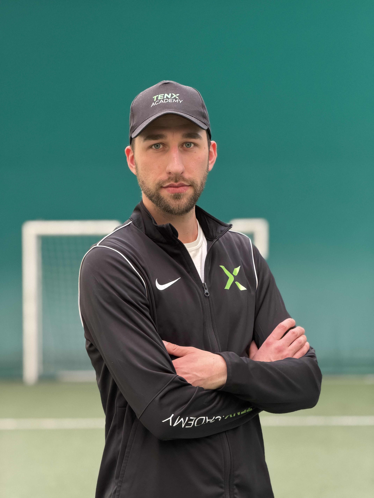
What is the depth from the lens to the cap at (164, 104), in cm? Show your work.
Opposite edges: (129, 114), (208, 115)
Actual size parallel to the image plane ≈ 15.8 cm
Size in pixels = √((208 − 129)² + (115 − 114)²) = 79 px
Focal length ≈ 1440 px
Distance from the camera = focal length × actual size ÷ size in pixels = 1440 × 15.8 ÷ 79 = 288.0 cm
